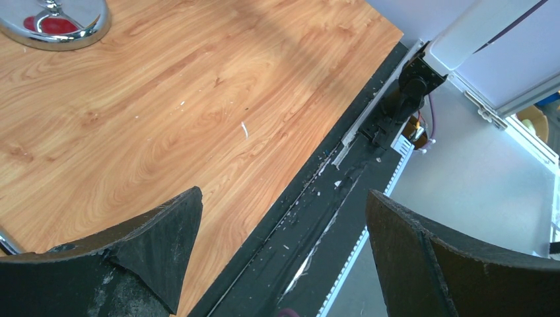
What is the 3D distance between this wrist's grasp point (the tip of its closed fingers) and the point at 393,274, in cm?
6.4

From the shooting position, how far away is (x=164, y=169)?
0.40 m

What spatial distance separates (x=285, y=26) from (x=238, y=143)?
30.8 centimetres

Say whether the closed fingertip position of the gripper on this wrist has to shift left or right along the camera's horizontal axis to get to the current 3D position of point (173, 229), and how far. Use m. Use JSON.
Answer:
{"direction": "left", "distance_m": 0.042}

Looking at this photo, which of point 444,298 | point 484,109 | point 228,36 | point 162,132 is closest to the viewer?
point 444,298

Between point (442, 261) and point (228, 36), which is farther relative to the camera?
point (228, 36)

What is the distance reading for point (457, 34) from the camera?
0.42 meters

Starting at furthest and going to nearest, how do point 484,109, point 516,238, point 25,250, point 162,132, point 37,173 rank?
point 484,109 > point 516,238 > point 162,132 > point 37,173 > point 25,250

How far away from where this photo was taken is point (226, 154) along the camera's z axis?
1.450 feet

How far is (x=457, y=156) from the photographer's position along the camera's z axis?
0.64m

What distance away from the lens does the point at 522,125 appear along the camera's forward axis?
0.77m

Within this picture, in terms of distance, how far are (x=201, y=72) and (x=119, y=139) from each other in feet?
0.57

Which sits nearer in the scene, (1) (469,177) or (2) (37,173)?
(2) (37,173)

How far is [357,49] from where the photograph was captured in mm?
660

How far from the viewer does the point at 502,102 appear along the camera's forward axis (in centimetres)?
75.1

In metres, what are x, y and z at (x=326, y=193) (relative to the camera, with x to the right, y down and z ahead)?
(0.069, 0.054, 0.477)

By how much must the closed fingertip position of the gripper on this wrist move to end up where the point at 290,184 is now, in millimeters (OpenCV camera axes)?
(10, 20, 313)

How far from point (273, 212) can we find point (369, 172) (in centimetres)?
20.4

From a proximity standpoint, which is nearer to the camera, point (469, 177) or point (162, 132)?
point (162, 132)

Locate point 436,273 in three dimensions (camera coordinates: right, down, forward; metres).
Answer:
(0.043, 0.032, 0.080)

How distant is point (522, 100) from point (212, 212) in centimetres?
79.5

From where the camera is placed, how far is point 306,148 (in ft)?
1.64

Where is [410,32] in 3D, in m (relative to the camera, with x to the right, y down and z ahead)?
(0.341, -0.350, 0.771)

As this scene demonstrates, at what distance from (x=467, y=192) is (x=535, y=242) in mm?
191

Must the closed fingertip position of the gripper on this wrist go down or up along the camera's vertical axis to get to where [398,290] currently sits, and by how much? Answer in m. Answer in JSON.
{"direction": "down", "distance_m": 0.031}

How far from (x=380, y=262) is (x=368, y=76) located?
0.58 metres

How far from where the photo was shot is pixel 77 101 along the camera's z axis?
0.39 m
